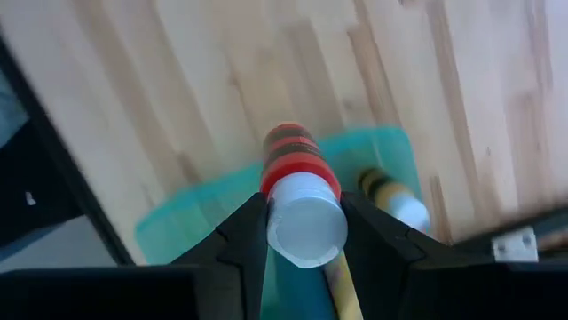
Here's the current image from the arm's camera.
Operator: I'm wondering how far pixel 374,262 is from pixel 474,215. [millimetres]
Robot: 343
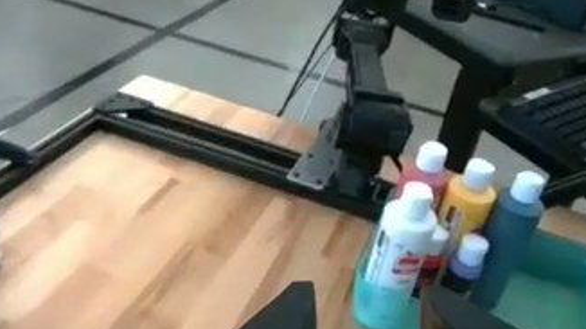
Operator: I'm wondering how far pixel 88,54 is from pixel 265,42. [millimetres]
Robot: 925
